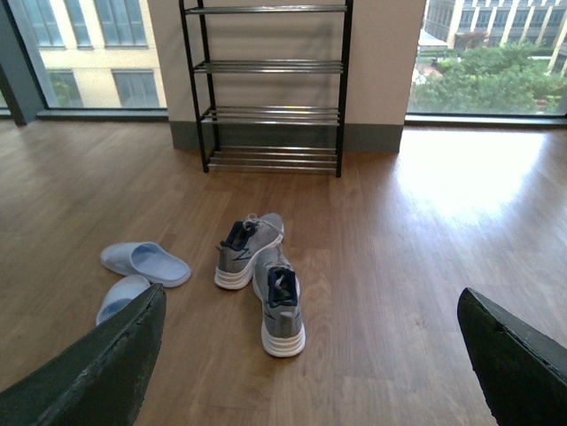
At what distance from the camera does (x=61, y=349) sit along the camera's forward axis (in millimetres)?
703

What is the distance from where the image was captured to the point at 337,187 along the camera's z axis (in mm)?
1266

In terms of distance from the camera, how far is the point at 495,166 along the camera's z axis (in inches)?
55.36

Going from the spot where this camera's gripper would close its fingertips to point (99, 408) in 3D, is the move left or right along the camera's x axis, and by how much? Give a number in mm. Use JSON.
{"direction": "left", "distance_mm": 45}

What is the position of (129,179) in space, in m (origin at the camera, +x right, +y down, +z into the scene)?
(-0.579, -0.142, 1.323)

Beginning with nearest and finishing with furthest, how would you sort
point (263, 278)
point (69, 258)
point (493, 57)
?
point (263, 278)
point (69, 258)
point (493, 57)

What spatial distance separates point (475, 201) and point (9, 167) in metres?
1.780

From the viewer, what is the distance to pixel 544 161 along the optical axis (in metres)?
1.433

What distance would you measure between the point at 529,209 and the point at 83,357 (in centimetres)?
133.9

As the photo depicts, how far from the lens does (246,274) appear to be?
80.1 cm

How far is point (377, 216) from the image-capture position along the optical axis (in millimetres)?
1097

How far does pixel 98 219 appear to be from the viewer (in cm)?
108.3

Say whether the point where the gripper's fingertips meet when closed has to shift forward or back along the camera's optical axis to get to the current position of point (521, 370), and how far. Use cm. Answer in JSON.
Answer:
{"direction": "back", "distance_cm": 2.4}

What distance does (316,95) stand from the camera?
138.3 cm

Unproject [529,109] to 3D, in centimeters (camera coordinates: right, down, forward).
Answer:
(127.0, -55.7, 180.5)

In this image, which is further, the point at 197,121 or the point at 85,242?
the point at 197,121

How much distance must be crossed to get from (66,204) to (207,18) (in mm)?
810

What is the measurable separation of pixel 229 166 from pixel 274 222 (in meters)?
0.550

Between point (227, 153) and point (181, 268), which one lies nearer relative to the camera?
point (181, 268)

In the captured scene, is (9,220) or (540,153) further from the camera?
(540,153)

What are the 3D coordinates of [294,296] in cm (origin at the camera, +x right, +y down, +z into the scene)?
(2.0, 14.8, 65.9)

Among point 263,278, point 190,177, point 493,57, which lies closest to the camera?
point 263,278

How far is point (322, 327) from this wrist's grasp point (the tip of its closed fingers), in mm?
677

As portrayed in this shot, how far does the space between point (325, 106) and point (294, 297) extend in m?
0.963

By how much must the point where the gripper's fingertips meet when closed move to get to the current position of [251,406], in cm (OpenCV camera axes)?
(-6.4, 30.5, 50.9)

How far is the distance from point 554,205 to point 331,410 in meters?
1.036

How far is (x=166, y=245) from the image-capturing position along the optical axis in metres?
0.967
